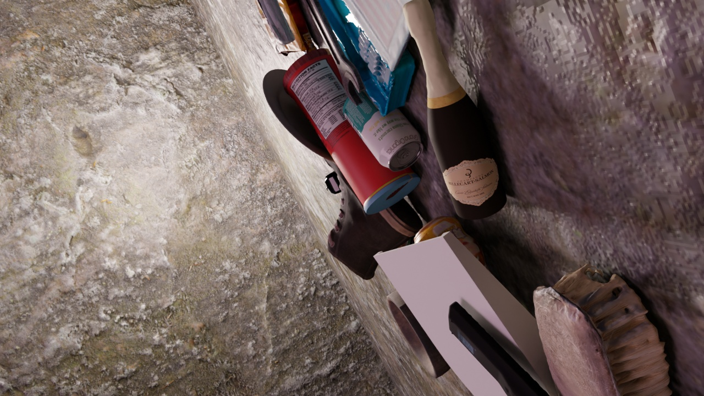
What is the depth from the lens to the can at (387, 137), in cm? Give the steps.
Edges: (361, 94), (413, 164)
Real span across the view ≈ 10.0 cm
Span in the image = √((413 − 361)² + (164 − 94)²) = 87 px
Focal length ≈ 500 px
Distance from the camera = focal length × real span / span in the image = 500 × 10.0 / 87 = 57.5 cm
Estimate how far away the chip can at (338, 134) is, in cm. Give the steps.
Edges: (294, 62), (396, 203)
Real span across the view ≈ 22.9 cm
Span in the image = √((396 − 294)² + (203 − 62)²) = 174 px
Distance from the camera = focal length × real span / span in the image = 500 × 22.9 / 174 = 65.8 cm
